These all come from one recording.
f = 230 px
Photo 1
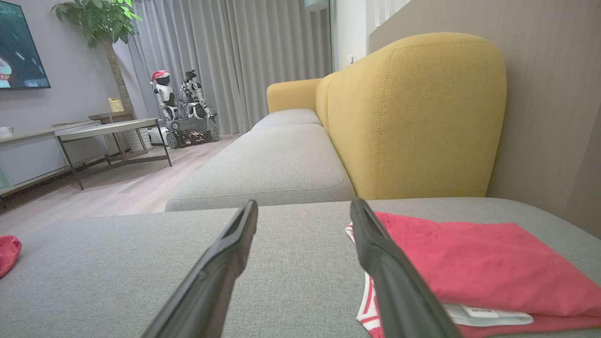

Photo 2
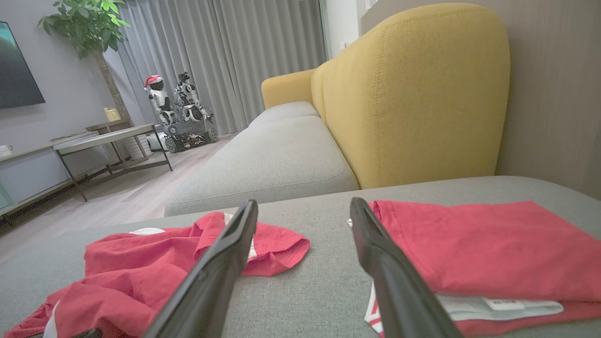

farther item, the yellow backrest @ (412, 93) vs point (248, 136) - Point (248, 136)
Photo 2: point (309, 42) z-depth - 11 feet
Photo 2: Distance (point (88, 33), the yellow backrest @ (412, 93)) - 12 feet
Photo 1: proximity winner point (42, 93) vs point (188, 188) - Point (188, 188)
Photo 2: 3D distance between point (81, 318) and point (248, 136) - 3 feet
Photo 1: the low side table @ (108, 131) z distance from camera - 6 feet
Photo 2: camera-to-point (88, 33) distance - 8 feet
